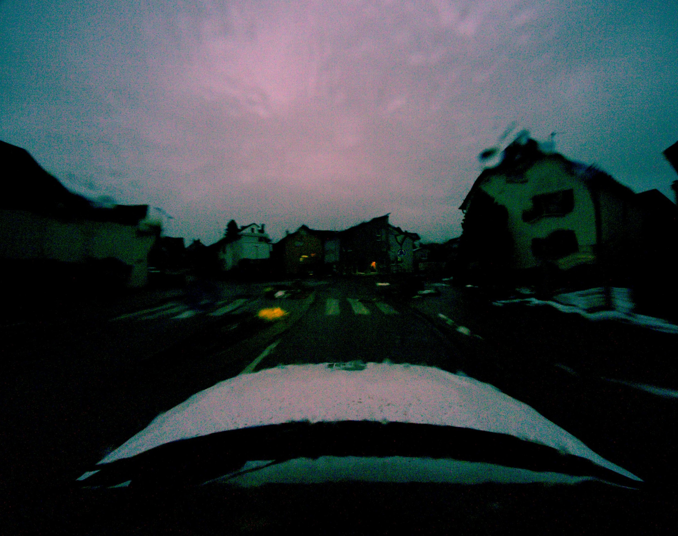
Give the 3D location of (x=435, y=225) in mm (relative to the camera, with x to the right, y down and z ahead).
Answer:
(5540, -2455, 15255)

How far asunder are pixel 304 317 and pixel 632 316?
8187 mm

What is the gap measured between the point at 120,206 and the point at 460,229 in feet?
91.8

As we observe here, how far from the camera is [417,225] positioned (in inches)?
597

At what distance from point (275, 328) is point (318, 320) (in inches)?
56.4

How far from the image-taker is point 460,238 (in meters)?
18.5

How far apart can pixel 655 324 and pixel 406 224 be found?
1117 cm

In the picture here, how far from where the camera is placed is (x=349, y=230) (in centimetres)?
4461

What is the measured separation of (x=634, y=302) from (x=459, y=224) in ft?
42.5

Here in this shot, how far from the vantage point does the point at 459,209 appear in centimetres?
2139

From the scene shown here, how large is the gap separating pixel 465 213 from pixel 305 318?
15.6 metres

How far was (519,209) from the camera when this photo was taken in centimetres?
1787

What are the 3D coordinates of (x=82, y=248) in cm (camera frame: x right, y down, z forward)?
(-1893, -131, 1836)

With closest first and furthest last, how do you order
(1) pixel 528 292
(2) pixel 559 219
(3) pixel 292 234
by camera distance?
1. (1) pixel 528 292
2. (2) pixel 559 219
3. (3) pixel 292 234

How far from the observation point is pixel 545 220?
16586 millimetres

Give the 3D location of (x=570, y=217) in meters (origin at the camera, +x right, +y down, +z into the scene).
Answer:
(13.88, -2.97, 15.51)

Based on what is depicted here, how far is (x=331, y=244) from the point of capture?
52.7 m

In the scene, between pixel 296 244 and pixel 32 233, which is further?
pixel 296 244

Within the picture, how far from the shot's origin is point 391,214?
15581 millimetres

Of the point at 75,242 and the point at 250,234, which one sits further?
the point at 250,234

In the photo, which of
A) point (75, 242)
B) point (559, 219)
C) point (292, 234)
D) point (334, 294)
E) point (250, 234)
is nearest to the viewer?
point (334, 294)

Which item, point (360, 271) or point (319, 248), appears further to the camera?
point (319, 248)

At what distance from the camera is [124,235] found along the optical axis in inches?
773
